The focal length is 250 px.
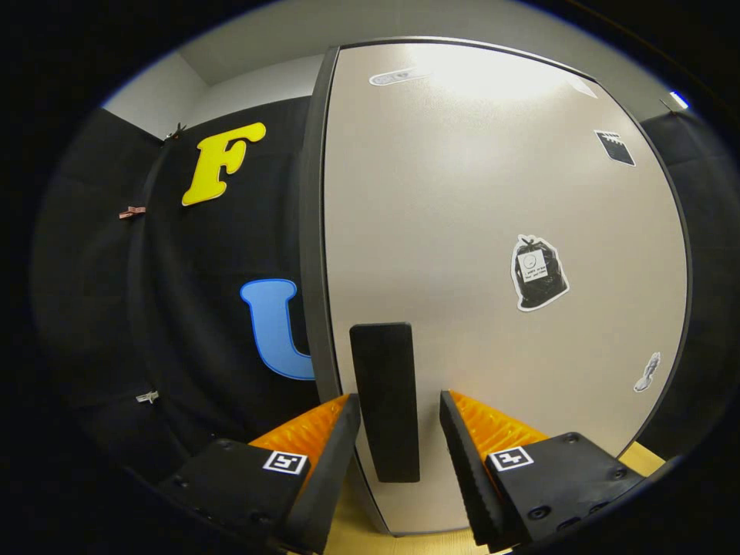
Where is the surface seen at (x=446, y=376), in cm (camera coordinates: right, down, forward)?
(4.6, 7.0, 14.0)

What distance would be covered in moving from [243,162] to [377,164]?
2.253ft

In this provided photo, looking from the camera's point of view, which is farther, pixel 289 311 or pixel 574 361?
pixel 289 311

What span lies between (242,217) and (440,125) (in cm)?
61.1

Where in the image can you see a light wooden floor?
[361,532]

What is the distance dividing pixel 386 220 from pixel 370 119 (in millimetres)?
93

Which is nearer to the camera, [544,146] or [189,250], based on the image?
[544,146]

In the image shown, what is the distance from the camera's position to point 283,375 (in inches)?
22.66

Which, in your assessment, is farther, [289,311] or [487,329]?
[289,311]

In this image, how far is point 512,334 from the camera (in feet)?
0.45

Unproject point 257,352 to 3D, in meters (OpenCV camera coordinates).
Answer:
(-0.294, 0.216, 0.581)

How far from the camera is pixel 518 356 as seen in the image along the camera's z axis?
0.443 ft

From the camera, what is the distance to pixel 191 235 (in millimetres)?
599

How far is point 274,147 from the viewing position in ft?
2.04

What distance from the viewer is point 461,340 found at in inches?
5.50

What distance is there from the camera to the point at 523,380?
13.4 cm

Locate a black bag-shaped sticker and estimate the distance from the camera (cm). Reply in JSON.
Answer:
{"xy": [539, 271], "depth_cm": 13.4}

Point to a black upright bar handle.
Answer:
(385,401)

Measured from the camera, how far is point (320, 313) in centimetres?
15.0

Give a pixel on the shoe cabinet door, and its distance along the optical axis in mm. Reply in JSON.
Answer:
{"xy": [485, 231], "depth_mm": 139}

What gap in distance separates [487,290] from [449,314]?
0.095ft
